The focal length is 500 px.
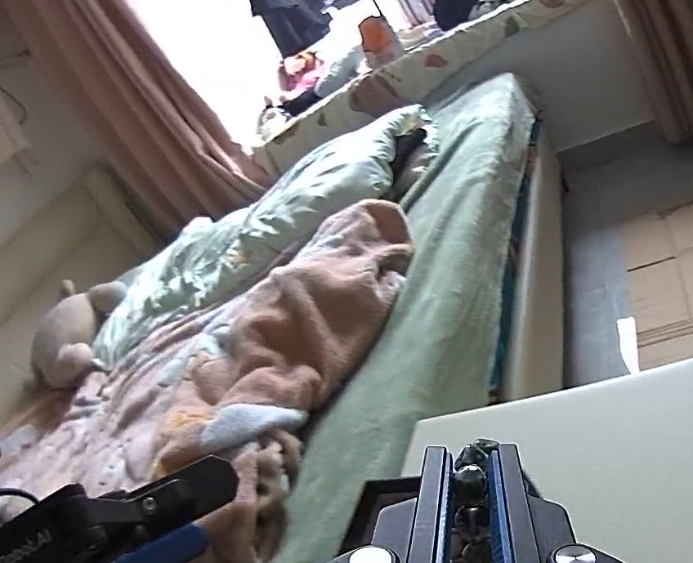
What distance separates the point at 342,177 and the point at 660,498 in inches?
30.35

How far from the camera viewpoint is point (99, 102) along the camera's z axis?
77.84 inches

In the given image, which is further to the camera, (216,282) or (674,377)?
(216,282)

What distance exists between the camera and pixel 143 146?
2.10 meters

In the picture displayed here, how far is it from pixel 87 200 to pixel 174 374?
2.05 metres

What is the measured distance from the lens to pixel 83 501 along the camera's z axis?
11.9cm

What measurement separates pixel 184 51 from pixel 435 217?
1.85 m

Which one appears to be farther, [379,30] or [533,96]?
[379,30]

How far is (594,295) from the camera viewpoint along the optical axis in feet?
3.46

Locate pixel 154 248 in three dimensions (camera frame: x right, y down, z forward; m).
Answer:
(-0.979, -0.179, 2.427)

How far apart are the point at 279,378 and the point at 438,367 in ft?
0.54

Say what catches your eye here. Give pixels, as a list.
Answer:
- box [377,504]
- dark bead bracelet [471,467]

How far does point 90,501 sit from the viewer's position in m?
0.12

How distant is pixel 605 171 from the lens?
59.25 inches

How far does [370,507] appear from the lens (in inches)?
10.92

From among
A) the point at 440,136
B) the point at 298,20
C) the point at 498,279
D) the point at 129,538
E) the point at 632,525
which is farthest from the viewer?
the point at 298,20

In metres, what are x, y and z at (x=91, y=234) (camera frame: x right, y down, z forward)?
(-1.275, -0.252, 2.257)

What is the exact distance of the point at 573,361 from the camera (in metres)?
0.94
